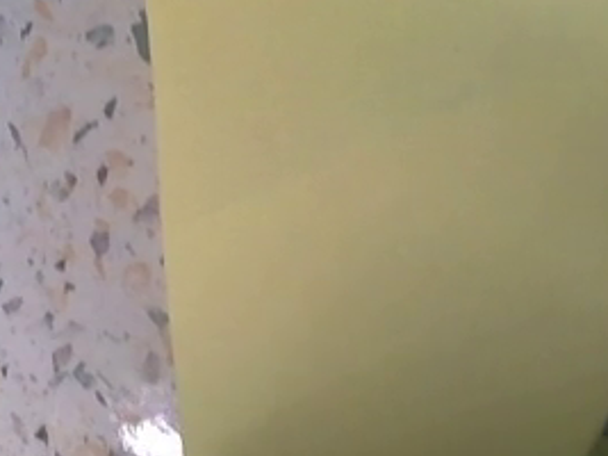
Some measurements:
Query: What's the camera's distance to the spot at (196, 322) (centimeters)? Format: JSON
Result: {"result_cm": 9}
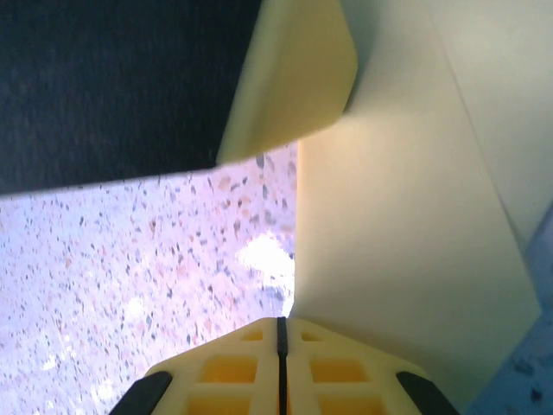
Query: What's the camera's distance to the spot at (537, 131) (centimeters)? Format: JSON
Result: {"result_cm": 6}
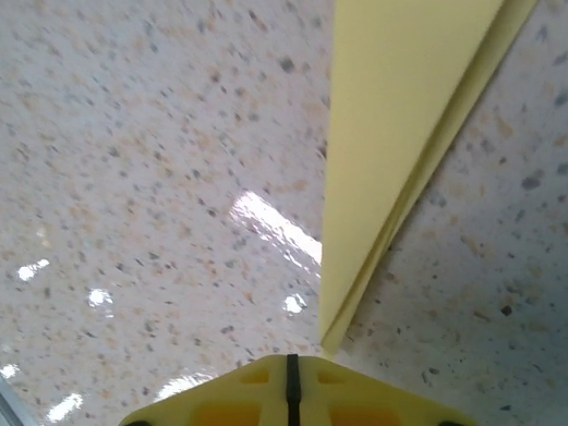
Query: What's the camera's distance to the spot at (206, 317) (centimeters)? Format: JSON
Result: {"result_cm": 13}
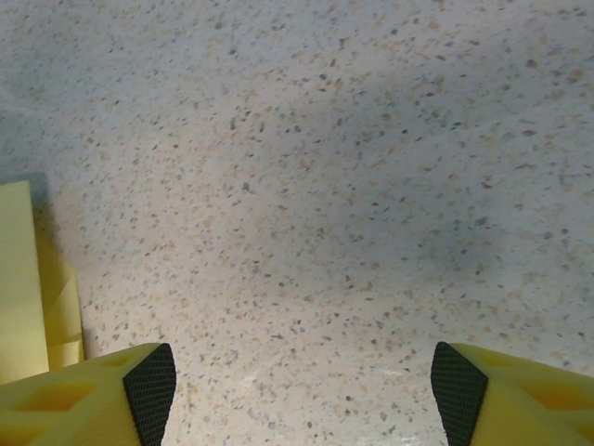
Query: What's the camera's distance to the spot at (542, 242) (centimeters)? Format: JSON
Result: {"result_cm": 12}
